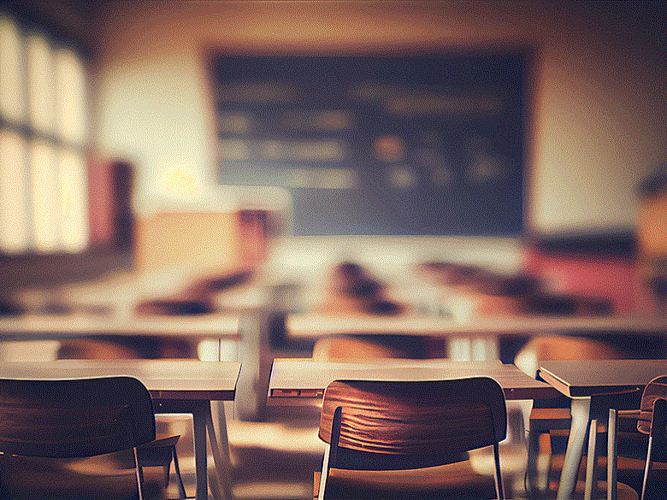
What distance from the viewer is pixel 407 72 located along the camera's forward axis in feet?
21.7

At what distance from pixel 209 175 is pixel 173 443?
5.30 m

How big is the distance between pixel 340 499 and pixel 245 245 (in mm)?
3388

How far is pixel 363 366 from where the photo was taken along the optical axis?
1613 mm

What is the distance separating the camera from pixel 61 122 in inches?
241

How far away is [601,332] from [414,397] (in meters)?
1.22

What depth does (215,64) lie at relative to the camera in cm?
656

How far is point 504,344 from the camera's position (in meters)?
2.25

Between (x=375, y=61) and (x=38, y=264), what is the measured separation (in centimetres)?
440

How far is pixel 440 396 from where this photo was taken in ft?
3.69

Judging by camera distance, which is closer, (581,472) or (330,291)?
(581,472)

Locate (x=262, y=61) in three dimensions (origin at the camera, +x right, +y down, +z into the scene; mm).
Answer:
(-851, -2266, 6540)

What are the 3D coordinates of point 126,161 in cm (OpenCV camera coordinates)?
(-249, -107, 649)

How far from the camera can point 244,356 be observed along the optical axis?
2454 mm

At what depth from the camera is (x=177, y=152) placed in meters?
6.68

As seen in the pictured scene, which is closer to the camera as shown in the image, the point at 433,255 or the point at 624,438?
the point at 624,438

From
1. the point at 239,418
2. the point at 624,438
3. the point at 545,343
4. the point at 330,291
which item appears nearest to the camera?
the point at 624,438

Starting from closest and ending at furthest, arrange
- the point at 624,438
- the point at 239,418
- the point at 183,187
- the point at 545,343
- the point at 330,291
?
1. the point at 624,438
2. the point at 545,343
3. the point at 239,418
4. the point at 330,291
5. the point at 183,187

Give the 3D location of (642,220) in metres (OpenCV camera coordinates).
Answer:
(3.19, -0.30, 5.73)

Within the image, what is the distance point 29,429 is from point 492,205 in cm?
606

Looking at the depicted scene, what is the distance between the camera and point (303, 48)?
21.6ft

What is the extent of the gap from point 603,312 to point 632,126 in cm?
498

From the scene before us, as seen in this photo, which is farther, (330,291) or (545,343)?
(330,291)
